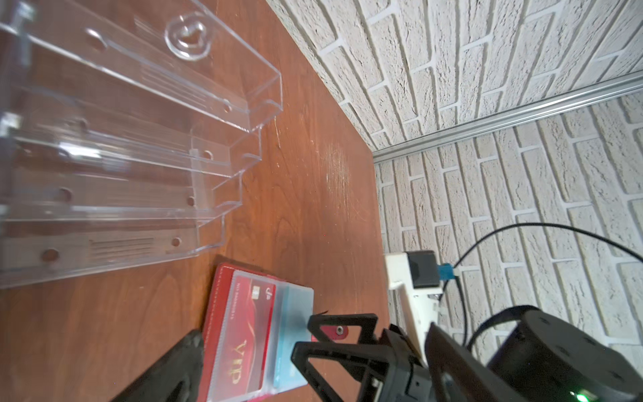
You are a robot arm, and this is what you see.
how far away is the spot at (364, 128) from the camera in this shot
Use centimeters.
Answer: 66.3 cm
Is the spot at (182, 258) nearer to the camera than the spot at (537, 29), or the other way round?
Answer: the spot at (182, 258)
How far into the scene is the spot at (343, 171), counting from the camera? Use centimeters.
Answer: 50.2 cm
checking depth order, the spot at (183, 296) or the spot at (87, 272) nearer the camera?
Answer: the spot at (87, 272)
how far is the spot at (183, 296) from the spot at (343, 171) in real life
Use centimeters.
Answer: 39.6 cm
